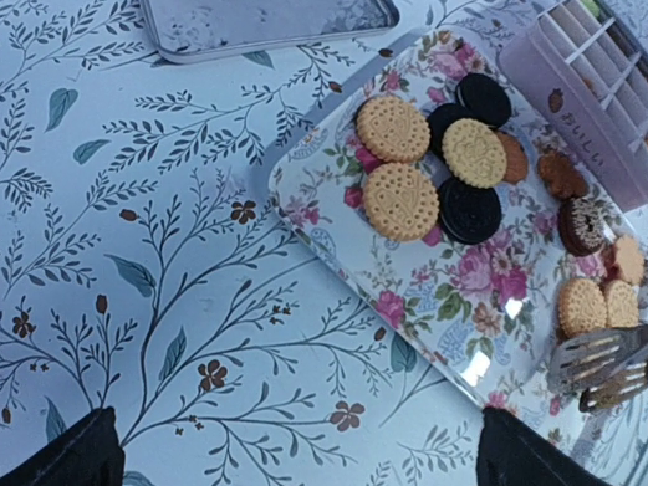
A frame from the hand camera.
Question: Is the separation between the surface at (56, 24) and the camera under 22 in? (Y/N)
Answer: Y.

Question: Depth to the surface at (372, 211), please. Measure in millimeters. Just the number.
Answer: 238

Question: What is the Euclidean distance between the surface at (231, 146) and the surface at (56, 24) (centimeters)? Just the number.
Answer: 16.1

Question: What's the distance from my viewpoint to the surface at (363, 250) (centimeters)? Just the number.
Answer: 24.2

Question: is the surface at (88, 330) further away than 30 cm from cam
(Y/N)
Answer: N.

